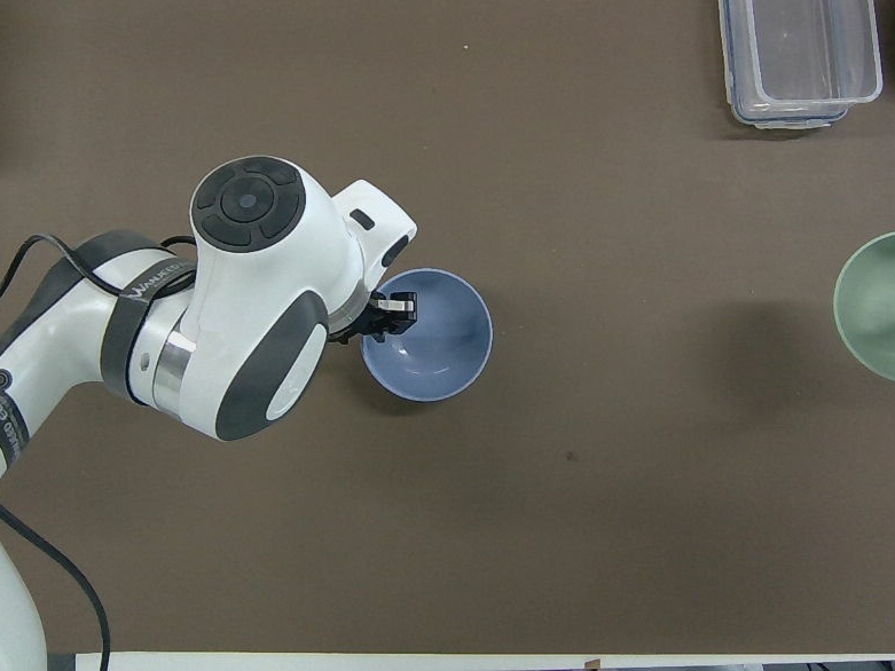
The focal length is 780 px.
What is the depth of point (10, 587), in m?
0.38
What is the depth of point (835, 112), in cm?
87.0
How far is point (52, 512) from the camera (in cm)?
81.9
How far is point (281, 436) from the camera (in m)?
0.84
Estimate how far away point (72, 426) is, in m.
0.84
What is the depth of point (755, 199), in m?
0.87
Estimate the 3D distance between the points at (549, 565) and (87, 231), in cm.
61.0
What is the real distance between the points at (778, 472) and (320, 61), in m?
0.67
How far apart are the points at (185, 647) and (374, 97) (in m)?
0.62
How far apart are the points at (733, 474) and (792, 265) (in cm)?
23.5
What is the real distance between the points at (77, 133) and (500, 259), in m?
0.49
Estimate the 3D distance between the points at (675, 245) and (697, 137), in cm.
12.5
